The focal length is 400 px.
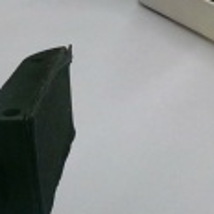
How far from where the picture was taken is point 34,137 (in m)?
0.08

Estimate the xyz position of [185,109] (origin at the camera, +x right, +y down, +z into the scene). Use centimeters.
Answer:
(7.3, 0.2, 36.7)

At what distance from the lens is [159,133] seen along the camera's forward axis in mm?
343

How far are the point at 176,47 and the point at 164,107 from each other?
0.10m

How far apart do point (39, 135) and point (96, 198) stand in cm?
21.7

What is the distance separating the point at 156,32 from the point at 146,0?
0.05 metres

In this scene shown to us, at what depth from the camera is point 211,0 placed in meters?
0.43

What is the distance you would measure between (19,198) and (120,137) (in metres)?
0.25

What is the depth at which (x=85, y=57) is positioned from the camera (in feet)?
1.36

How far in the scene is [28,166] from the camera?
82mm

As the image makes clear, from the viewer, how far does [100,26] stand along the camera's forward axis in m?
0.46

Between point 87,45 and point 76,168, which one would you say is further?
point 87,45

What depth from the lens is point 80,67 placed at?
40.2 centimetres

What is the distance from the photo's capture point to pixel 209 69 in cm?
41.6

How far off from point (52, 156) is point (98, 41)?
0.36 meters

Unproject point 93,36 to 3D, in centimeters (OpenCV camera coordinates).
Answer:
(-1.4, -7.9, 44.4)

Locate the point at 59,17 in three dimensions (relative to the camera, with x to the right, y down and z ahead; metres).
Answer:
(-0.053, -0.104, 0.468)

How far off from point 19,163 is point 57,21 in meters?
0.40

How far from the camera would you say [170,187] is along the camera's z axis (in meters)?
0.30
